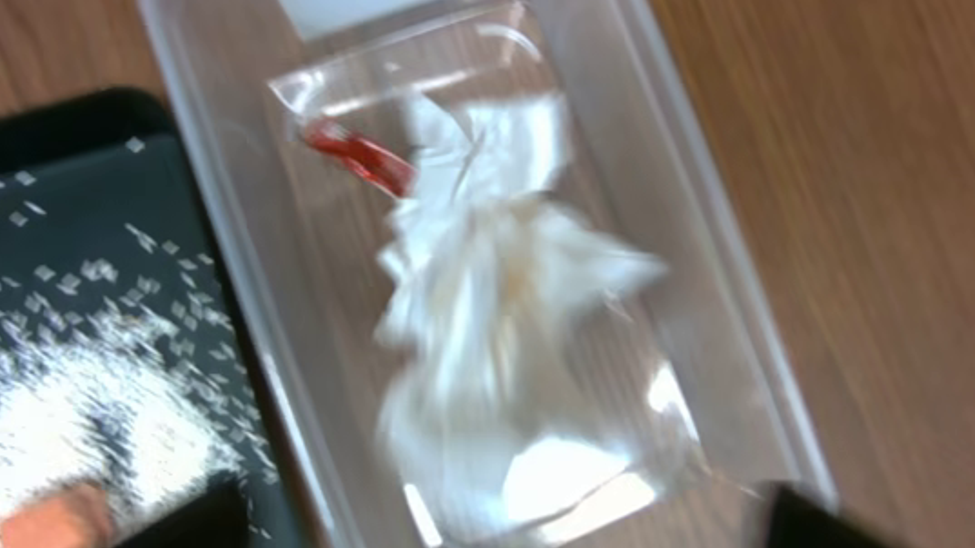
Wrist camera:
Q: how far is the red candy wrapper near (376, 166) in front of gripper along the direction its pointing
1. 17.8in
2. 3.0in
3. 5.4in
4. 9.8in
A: 4. 9.8in
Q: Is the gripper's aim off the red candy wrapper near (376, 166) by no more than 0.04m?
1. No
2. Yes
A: 1. No
